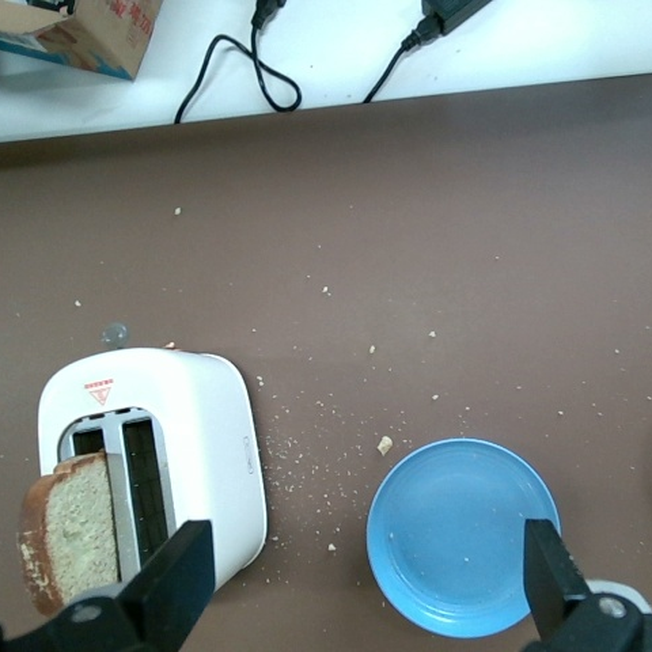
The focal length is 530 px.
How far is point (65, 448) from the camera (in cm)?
42.6
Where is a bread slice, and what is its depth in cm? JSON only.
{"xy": [65, 519], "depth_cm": 37.0}
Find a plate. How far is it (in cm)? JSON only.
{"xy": [451, 508], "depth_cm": 55.7}
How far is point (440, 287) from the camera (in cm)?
59.2
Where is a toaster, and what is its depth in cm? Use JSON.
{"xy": [169, 413], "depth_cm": 42.2}
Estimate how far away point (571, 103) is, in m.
0.613
